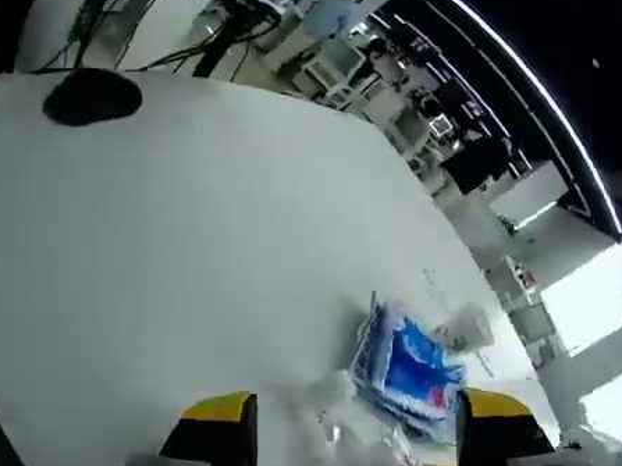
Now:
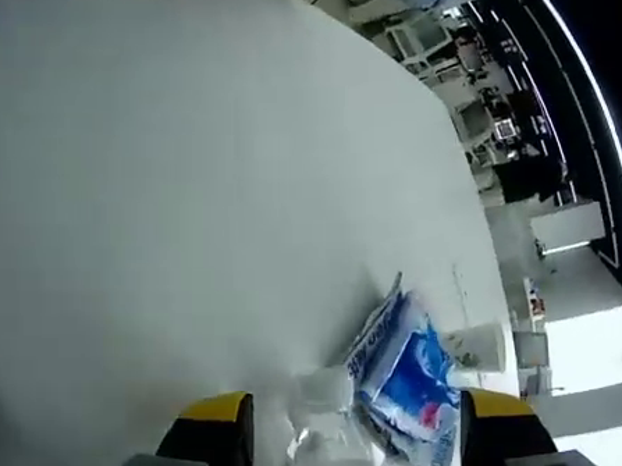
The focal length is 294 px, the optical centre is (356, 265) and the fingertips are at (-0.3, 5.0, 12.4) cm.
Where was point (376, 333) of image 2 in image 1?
[368, 341]
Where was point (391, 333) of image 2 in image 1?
[379, 336]
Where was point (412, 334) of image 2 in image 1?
[394, 332]
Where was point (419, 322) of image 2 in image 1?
[399, 322]
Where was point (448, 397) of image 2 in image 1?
[449, 377]
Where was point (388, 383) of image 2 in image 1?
[390, 377]
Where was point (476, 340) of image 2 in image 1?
[459, 324]
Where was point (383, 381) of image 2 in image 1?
[384, 376]
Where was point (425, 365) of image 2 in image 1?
[415, 354]
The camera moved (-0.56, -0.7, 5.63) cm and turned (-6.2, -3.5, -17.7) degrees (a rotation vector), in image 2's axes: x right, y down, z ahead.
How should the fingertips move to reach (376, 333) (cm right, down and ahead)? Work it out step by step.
Match in image 1: (368, 341)
Lens distortion: small
Without the rotation = (368, 341) rotated by (6.2, 3.5, 17.7) degrees = (367, 311)
Parallax in y = 311 - 333 = -22 px
Pixels from centre = 311 - 265 = 46 px
Depth = (focal length * move down - pixels from centre * move ahead) / parallax = (294 * (-0.7) - 46 * 5.63) / (-22) = (-205.8 - 258.98) / (-22) = -464.78 / (-22) = 21.1 cm
Right of the camera = (x - centre x) * depth / focal length = (376 - 356) * 21.1 / 294 = 1.4 cm
Down from the camera = (y - centre y) * depth / focal length = (333 - 265) * 21.1 / 294 = 4.9 cm
From the fingertips = (right, down, depth) - fingertips = (1.4, 4.9, 21.1) - (-0.3, 5.0, 12.4) = (1.7, -0.1, 8.7) cm
Between the fingers? no
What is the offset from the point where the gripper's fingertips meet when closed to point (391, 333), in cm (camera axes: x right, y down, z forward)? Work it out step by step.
Match in image 1: (379, 336)
Lens distortion: small
Without the rotation = (379, 336) rotated by (6.2, 3.5, 17.7) degrees = (379, 310)
Parallax in y = 310 - 333 = -23 px
Pixels from centre = 310 - 265 = 45 px
Depth = (focal length * move down - pixels from centre * move ahead) / parallax = (294 * (-0.7) - 45 * 5.63) / (-23) = (-205.8 - 253.35) / (-23) = -459.15 / (-23) = 20.0 cm
Right of the camera = (x - centre x) * depth / focal length = (391 - 356) * 20.0 / 294 = 2.4 cm
Down from the camera = (y - centre y) * depth / focal length = (333 - 265) * 20.0 / 294 = 4.6 cm
From the fingertips = (right, down, depth) - fingertips = (2.4, 4.6, 20.0) - (-0.3, 5.0, 12.4) = (2.7, -0.4, 7.6) cm
Between the fingers? no
